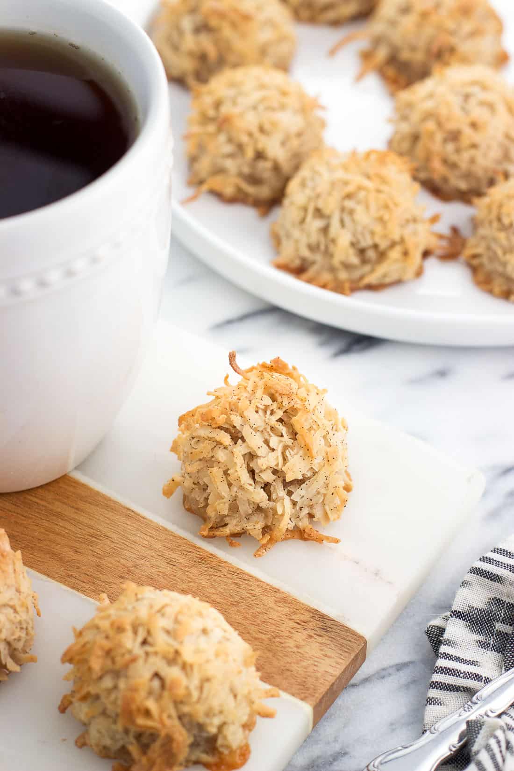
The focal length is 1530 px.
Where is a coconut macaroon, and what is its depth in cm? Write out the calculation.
Pixel: (263, 459)
Opposite edges: (255, 554), (275, 359)
Span in the image = √((275 - 255)² + (554 - 359)²) = 196 px
Real span ≈ 4.9 cm
Depth = focal length × real span / span in the image = 1530 × 4.9 / 196 = 38.3 cm
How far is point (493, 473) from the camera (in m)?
0.446
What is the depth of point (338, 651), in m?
0.366
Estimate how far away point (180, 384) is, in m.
0.421
